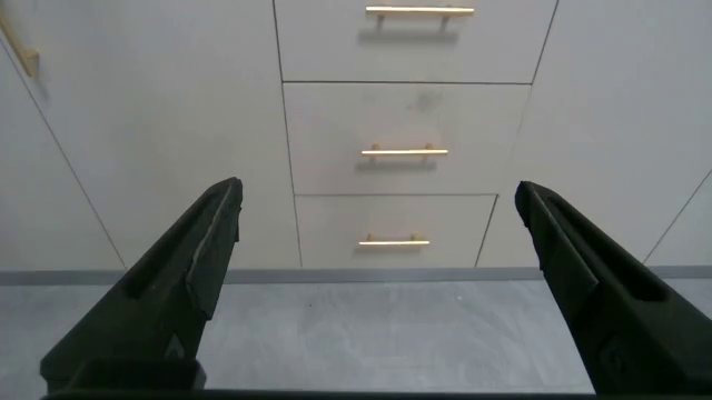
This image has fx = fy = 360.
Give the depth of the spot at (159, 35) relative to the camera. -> 55.4cm
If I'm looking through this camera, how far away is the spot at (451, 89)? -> 63.9cm
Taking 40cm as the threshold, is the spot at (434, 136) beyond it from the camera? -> yes
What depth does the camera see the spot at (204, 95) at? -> 61.5cm
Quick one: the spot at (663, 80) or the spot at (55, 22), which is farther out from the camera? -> the spot at (663, 80)
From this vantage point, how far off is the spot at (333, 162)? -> 71.5cm
